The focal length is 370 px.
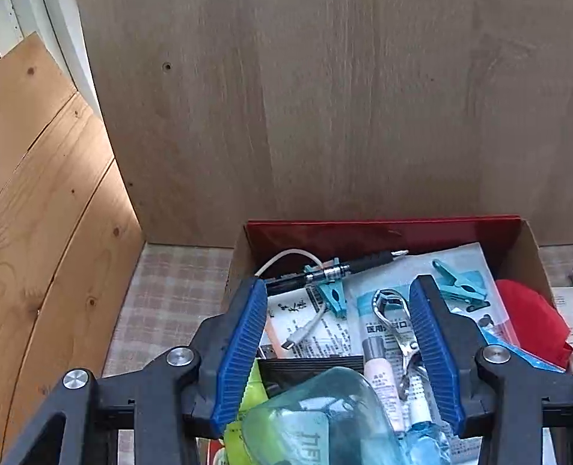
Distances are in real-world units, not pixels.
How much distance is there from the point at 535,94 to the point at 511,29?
62 millimetres

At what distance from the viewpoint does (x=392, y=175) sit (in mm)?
318

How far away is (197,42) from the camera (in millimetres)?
267

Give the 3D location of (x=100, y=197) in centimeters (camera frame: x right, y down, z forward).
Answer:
(-21.0, -3.3, 37.6)

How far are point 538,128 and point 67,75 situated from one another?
507mm

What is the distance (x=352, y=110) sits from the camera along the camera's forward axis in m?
0.285

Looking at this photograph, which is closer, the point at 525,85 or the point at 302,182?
the point at 525,85

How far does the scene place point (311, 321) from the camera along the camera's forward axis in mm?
286

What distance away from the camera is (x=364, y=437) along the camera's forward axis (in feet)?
0.538

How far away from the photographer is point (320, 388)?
0.575ft

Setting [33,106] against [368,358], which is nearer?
[368,358]

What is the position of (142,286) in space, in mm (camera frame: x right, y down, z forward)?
(-165, 65, 397)

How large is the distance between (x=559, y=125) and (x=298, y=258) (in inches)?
10.58

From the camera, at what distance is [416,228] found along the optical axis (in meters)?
0.292

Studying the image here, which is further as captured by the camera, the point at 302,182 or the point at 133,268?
the point at 133,268

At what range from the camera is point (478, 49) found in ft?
0.754

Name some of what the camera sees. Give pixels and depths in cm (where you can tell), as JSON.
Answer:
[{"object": "black pen", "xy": [346, 267], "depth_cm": 30.1}, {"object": "clear blue bottle", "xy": [337, 453]}, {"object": "teal clothespin", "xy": [459, 279], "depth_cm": 27.1}, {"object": "red inner wall", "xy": [382, 229], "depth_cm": 29.8}, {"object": "tall wooden board", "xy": [368, 32], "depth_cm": 24.0}]

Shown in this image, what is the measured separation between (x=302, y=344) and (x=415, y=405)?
10.1 cm
